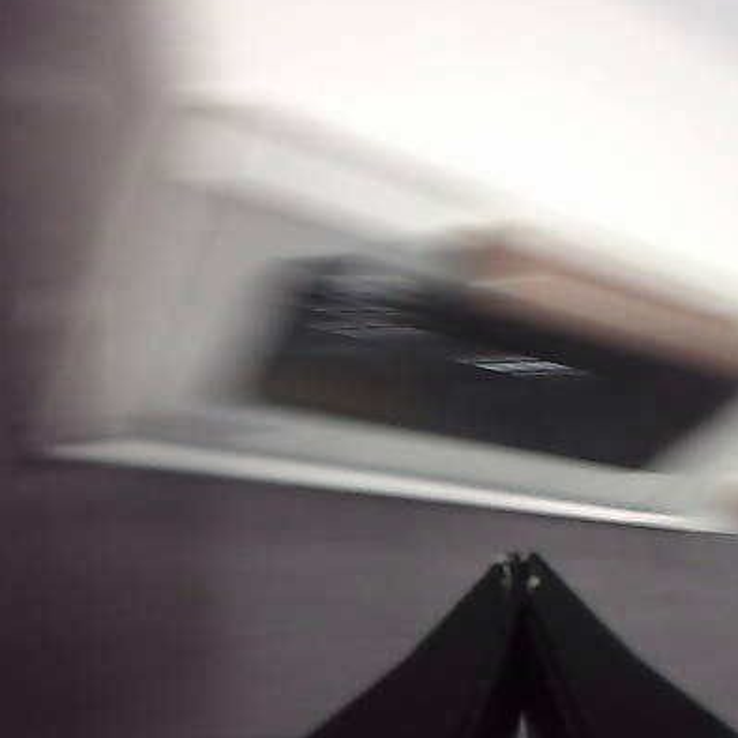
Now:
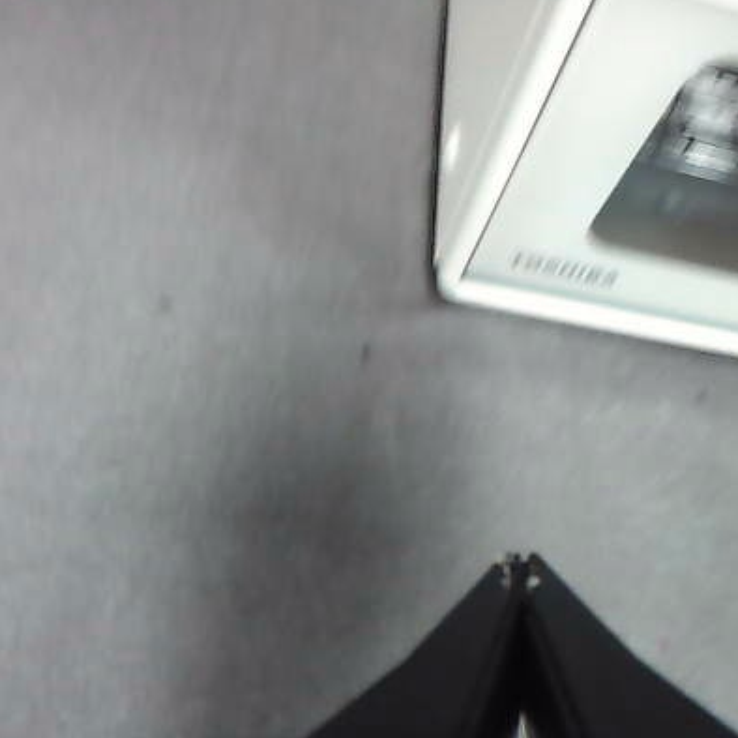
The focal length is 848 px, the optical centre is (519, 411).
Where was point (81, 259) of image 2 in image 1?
out of view
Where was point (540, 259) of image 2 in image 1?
[153, 421]
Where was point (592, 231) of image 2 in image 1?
[205, 395]
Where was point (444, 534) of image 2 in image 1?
[48, 717]
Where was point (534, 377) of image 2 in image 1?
[155, 535]
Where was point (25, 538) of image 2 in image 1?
out of view
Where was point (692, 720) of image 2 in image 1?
on the gripper
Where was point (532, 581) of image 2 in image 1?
on the gripper
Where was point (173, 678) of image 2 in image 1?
out of view
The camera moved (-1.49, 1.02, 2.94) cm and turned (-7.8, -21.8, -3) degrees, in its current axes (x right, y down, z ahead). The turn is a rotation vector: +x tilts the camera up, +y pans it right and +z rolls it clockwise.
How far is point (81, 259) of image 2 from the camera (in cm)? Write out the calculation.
Same point in image 1: out of view, so can't triangulate
Estimated depth ≈ 30.4 cm
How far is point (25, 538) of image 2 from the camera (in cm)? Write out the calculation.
Same point in image 1: out of view, so can't triangulate
Estimated depth ≈ 26.3 cm
